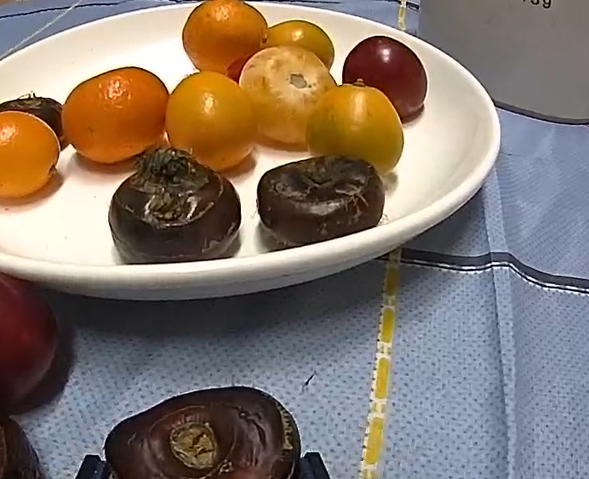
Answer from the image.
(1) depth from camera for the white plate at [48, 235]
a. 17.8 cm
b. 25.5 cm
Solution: a. 17.8 cm
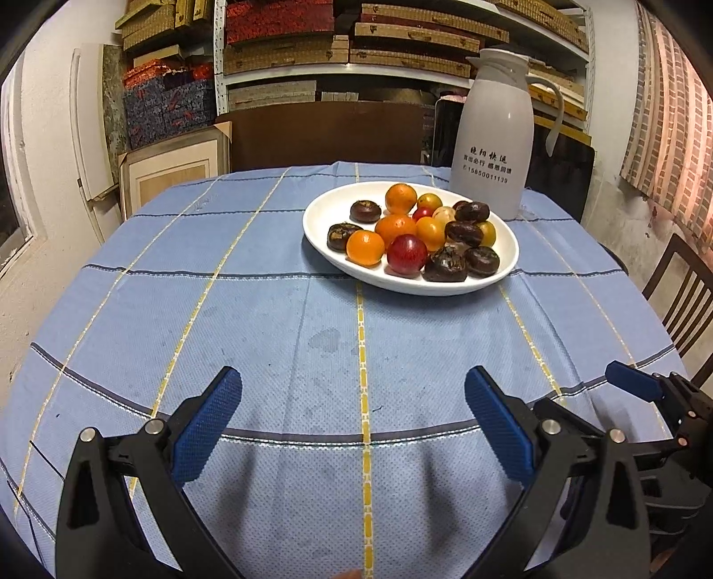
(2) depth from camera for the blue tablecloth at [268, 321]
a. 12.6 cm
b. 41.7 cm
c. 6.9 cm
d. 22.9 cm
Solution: d. 22.9 cm
